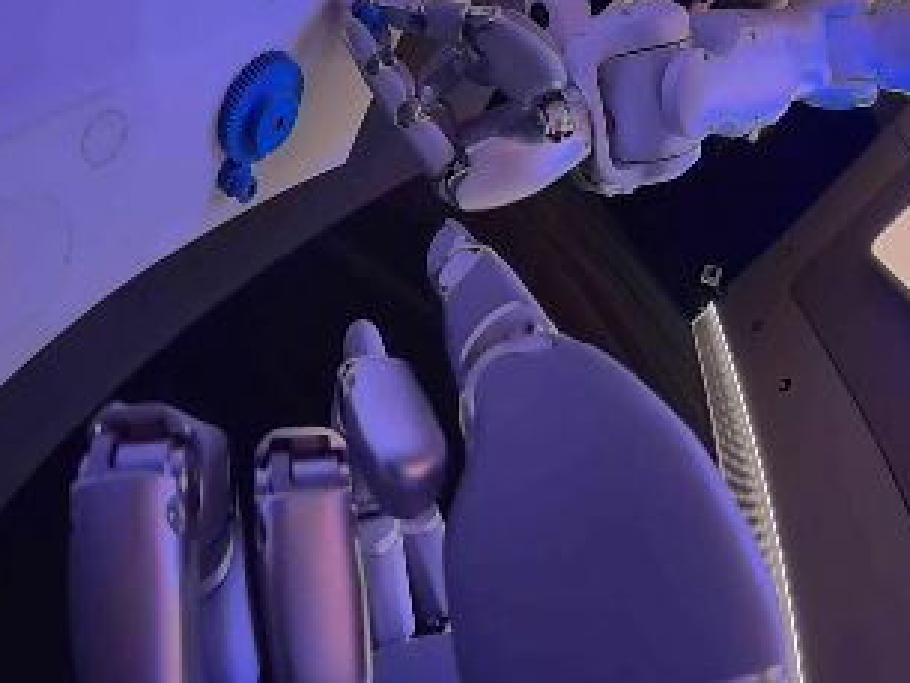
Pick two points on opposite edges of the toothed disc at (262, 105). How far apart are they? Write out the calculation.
Actual size ≈ 5.7 cm
Endpoints: (235, 160), (286, 58)
Size in pixels = √((286 − 235)² + (160 − 58)²) = 114 px
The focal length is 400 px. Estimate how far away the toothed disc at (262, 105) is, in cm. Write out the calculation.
Distance = focal length × actual size / size in pixels = 400 × 5.7 / 114 = 20.0 cm
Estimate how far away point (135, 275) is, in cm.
19.2
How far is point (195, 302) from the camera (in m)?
0.280
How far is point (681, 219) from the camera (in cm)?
246.2
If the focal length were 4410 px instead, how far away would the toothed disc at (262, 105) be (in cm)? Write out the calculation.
Distance = focal length × actual size / size in pixels = 4410 × 5.7 / 114 = 220.5 cm
